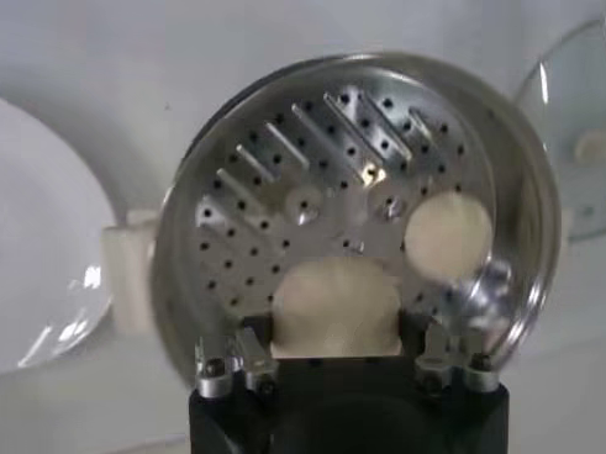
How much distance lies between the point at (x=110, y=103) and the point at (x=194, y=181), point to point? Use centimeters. Around 19.0cm.
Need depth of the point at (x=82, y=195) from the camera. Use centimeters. Estimated at 42.9cm.
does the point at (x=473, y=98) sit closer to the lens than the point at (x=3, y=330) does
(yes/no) yes
